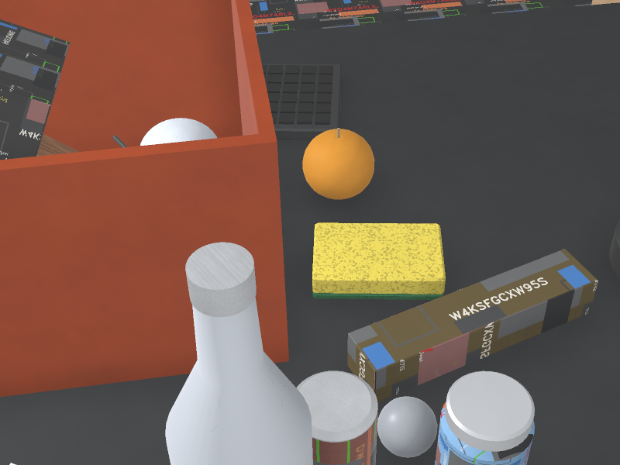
Prompt: Tell me the distance between the camera and the box near [470, 324]. Use inches. No need to be exact.
Response: around 29 in

Prompt: Is the jar near [486, 421] more remote from the camera than the sponge near [378, 261]? Yes or no?
Response: no

Prompt: Work out how much farther point [445, 278] lies from the camera than the ball near [407, 426] does. Use inches. No need to be exact.
Response: around 5 in

Prompt: Need to know how much deeper point [421, 286] is than point [49, 226]. Use inches. No need to be exact.
Response: around 6 in

Prompt: Point [544, 274] or point [199, 67]: which one is nearer the camera?
Response: point [544, 274]

